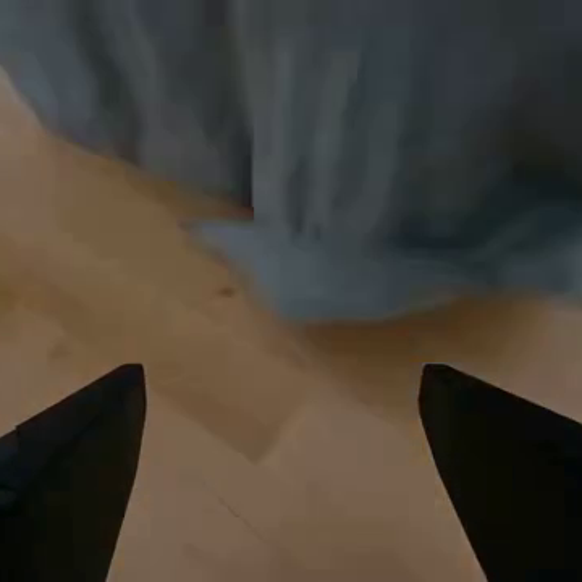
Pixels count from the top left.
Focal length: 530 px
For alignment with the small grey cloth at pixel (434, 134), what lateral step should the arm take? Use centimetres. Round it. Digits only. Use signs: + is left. -6
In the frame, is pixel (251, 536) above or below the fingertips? below
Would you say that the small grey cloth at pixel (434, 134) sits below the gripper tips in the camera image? no
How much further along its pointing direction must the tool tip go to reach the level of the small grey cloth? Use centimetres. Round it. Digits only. 10
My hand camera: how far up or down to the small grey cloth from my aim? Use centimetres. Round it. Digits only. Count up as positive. +4
